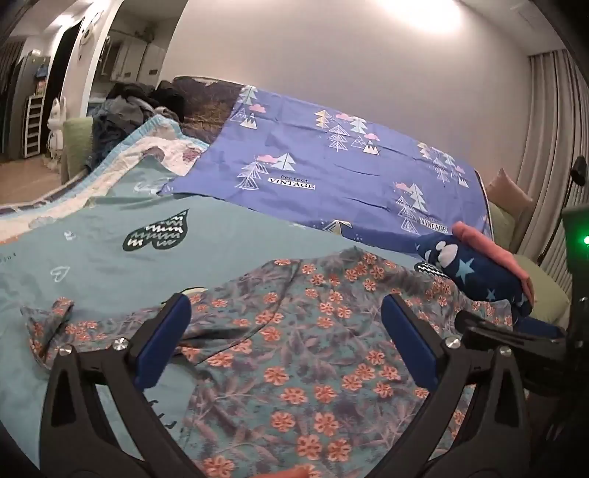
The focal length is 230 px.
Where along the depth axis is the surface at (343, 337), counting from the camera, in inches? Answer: Somewhere near 8.1in.
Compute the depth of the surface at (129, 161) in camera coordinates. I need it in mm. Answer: The depth is 660mm.
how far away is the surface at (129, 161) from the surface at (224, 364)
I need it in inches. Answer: About 32.1in apart.
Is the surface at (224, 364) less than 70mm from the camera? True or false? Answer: false
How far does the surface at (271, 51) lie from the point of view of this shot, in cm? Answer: Roughly 103.7cm from the viewpoint.
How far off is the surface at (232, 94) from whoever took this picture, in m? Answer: Its depth is about 1.007m.
